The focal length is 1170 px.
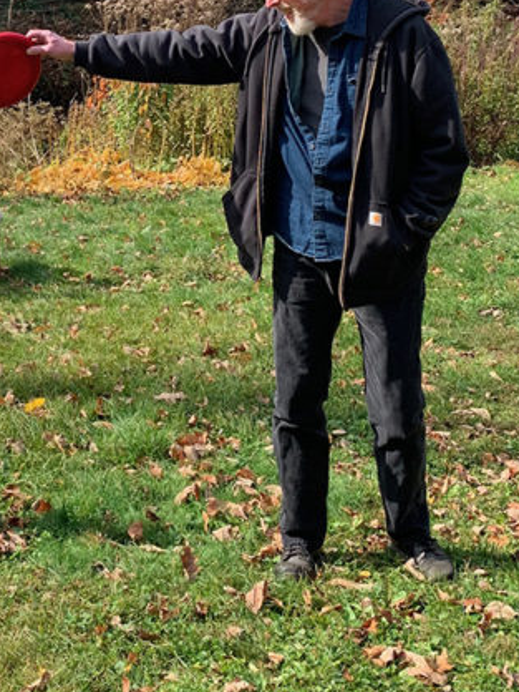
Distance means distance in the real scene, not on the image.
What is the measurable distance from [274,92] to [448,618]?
1.86m

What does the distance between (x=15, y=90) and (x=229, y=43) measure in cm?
79

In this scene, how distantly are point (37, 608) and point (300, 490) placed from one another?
0.99m

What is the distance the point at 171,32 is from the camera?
3.96m

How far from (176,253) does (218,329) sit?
1835 mm

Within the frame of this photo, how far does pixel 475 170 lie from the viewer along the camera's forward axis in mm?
11994

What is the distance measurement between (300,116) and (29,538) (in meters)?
1.98

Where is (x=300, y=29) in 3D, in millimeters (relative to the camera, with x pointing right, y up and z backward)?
(134, 983, -3565)

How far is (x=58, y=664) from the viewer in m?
3.84

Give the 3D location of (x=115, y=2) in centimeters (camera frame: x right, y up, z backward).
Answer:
(-165, 395, -1301)

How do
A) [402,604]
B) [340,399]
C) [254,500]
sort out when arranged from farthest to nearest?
[340,399] → [254,500] → [402,604]

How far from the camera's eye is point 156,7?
1284 centimetres

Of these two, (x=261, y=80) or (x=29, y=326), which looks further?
(x=29, y=326)

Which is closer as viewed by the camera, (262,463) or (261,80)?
(261,80)

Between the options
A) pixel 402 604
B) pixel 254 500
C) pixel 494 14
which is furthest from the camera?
pixel 494 14

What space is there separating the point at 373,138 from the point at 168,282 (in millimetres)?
4762

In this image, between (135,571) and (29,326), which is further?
(29,326)

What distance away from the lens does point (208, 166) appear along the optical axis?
37.7 feet

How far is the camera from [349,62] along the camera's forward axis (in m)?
3.58

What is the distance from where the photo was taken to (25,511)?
4756 mm

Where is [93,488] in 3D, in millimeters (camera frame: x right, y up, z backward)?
(-693, -584, -4943)

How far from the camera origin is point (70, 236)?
30.3 ft

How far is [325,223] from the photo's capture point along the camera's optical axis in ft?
12.1
